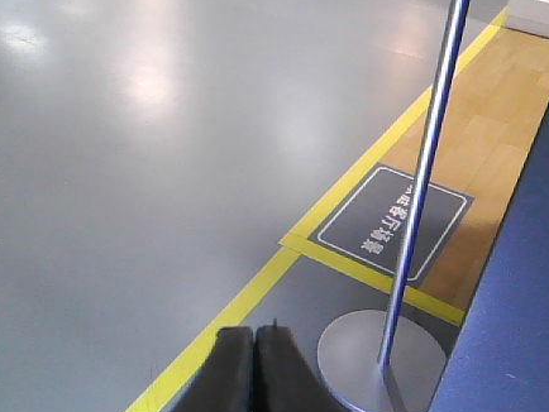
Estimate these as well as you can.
What's the straight distance from the surface at (237, 375) over to the surface at (493, 85)? Use feet. Number only. 8.3
What's the straight distance from the surface at (413, 32) over to the surface at (324, 202)? Use feet. Number only. 4.5
What's the straight distance from the surface at (344, 86) over to the surface at (196, 233)? Use feet. Number only. 3.3
